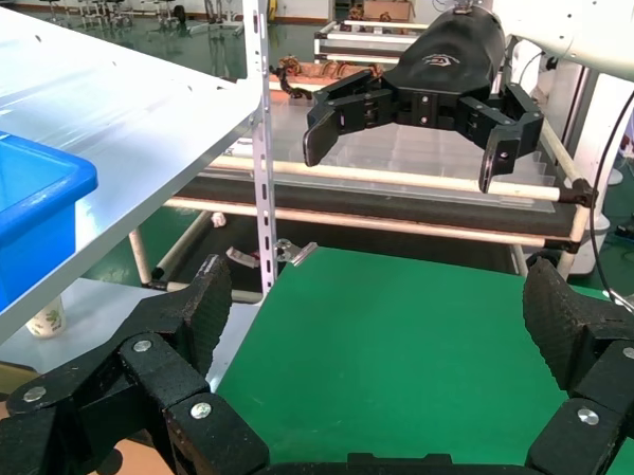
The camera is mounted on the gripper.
Operator: Which is nearer to the camera, would you say: the surface at (141,254) or the surface at (530,185)?
Robot: The surface at (530,185)
Operator: Which is nearer to the camera, would you say: the surface at (440,287) or the surface at (111,180)?
Robot: The surface at (111,180)
Operator: Which is nearer to the camera, would you say: the surface at (159,306) or the surface at (530,198)?
Robot: The surface at (159,306)
Operator: How far away from the viewer does the surface at (5,251) sit, in millimeters?
Robot: 264mm
Operator: Estimate how far the surface at (111,180) lies from the surface at (530,198) in the physical scene. Use millimeters.
Robot: 854mm
Operator: How far off is the surface at (159,306) from the surface at (141,254), in millimeters?
Robot: 1165mm
Operator: Now find how far the surface at (530,185) is from the surface at (440,287). Use millimeters.
Robot: 395mm
